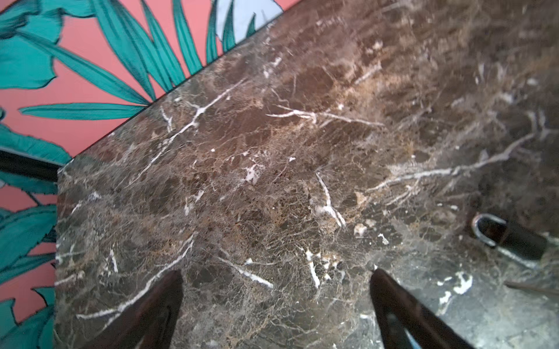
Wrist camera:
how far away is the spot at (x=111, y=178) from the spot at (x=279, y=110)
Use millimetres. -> Roughly 345 mm
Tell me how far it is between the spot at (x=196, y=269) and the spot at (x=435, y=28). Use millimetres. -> Roughly 466 mm
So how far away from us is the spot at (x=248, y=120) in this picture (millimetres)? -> Roughly 326 mm
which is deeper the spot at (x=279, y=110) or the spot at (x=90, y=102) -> The spot at (x=90, y=102)
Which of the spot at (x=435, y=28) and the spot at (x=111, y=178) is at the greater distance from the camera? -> The spot at (x=111, y=178)
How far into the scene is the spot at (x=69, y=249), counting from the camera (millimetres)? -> Roughly 358 mm
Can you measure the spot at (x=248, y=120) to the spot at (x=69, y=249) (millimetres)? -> Roughly 395 mm
